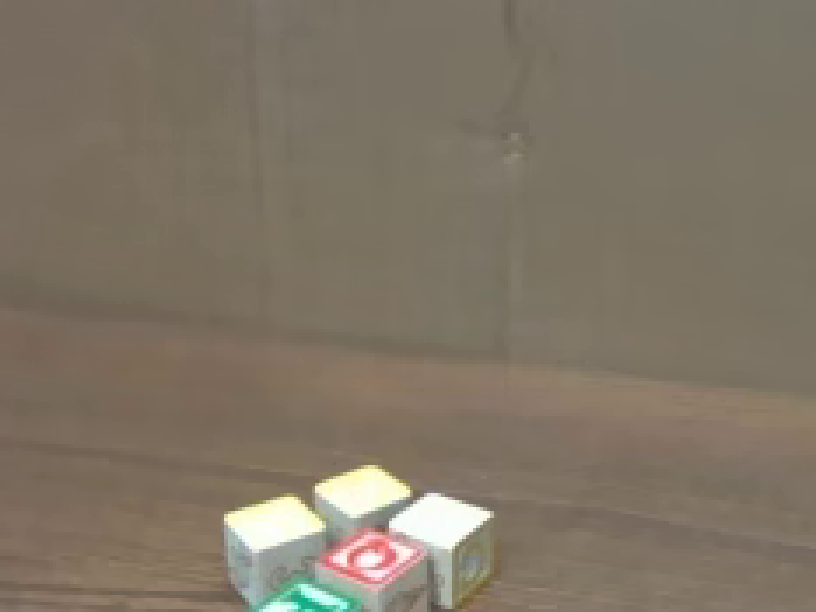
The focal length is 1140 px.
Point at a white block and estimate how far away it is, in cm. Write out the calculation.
Location: (453, 526)
Edge pixels: (424, 495), (479, 584)
Size in the image = √((479 - 424)² + (584 - 495)²) = 105 px
True size ≈ 4.1 cm
Distance from the camera = focal length × true size / size in the image = 1140 × 4.1 / 105 = 44.5 cm
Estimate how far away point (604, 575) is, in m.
0.459
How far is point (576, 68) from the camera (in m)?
0.587
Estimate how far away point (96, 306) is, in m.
0.721
